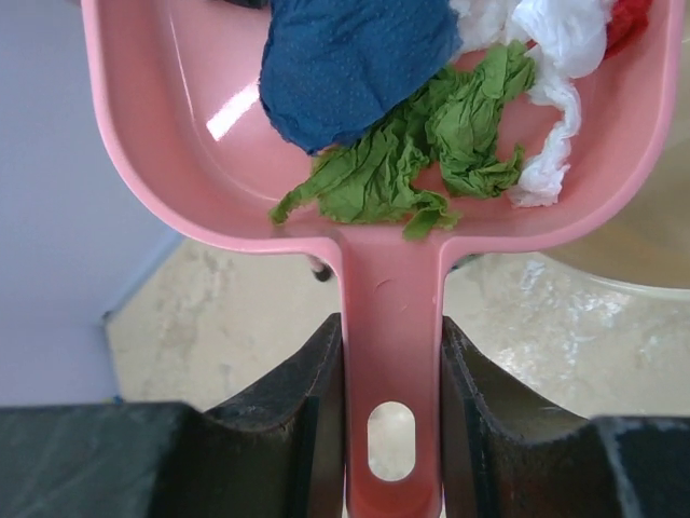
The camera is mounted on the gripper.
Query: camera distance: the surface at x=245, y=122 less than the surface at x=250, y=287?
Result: yes
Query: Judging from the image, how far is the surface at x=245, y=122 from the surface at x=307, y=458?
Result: 10.3 centimetres
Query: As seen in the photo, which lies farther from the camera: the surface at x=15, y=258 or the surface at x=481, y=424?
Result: the surface at x=15, y=258
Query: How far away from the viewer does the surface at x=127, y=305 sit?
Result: 98.5 centimetres
